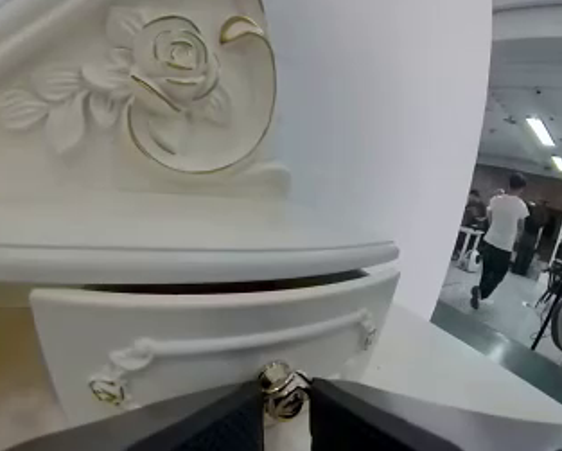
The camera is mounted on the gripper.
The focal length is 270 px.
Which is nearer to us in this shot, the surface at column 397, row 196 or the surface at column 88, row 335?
surface at column 88, row 335
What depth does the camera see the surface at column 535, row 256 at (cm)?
354.2
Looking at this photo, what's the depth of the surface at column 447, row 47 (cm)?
36.3
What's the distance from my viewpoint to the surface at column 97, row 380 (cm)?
8.6
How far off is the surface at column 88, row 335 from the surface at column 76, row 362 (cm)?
1.4
